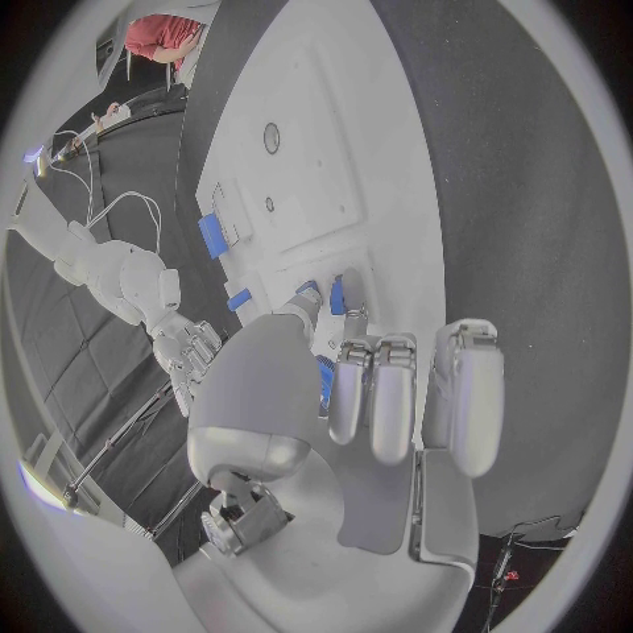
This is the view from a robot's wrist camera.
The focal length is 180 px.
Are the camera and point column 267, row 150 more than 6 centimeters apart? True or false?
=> true
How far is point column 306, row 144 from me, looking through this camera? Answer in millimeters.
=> 105 millimeters from the camera.
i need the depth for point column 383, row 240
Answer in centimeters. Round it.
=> Close to 11 centimeters.
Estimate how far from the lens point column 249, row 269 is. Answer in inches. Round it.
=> Its depth is about 10 inches.
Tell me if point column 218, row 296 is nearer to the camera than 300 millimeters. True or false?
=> false
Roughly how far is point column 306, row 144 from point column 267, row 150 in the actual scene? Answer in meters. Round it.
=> They're about 0.05 meters apart.
